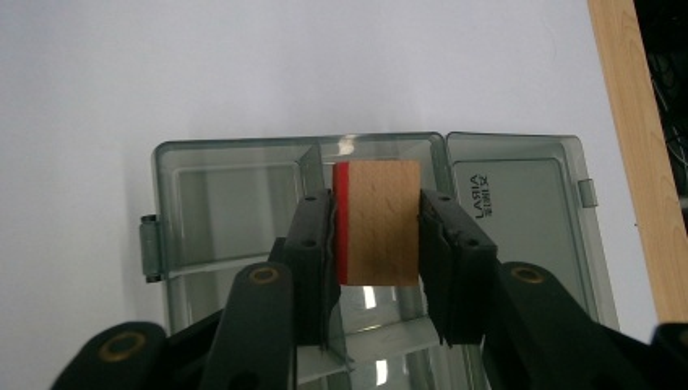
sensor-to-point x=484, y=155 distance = 0.211 meters
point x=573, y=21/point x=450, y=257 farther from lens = point x=573, y=21
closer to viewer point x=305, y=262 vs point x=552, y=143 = point x=305, y=262
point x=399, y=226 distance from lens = 0.084 meters
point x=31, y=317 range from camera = 0.145 meters
